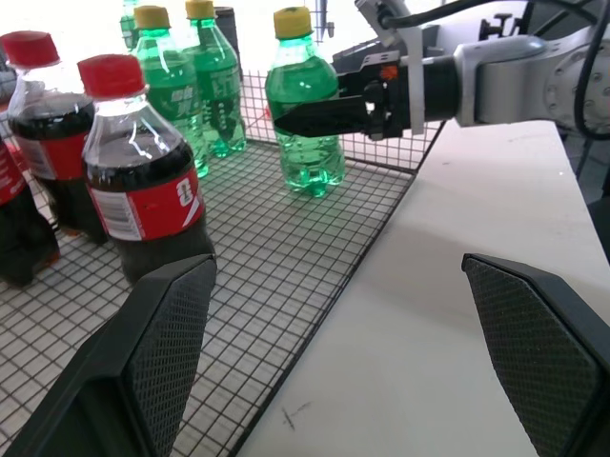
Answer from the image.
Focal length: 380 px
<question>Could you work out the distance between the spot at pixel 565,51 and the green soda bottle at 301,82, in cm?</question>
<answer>17.8 centimeters</answer>
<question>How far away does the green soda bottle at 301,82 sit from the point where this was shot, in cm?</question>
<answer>It's about 29.2 centimeters away.</answer>
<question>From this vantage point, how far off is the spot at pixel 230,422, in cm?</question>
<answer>The spot at pixel 230,422 sits about 19.5 centimeters away.</answer>
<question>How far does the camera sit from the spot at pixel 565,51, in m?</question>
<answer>Depth: 0.237 meters.</answer>
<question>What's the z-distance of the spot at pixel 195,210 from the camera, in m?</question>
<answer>I'd estimate 0.228 meters.</answer>
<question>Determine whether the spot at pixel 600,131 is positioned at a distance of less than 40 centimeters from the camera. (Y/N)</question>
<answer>Y</answer>
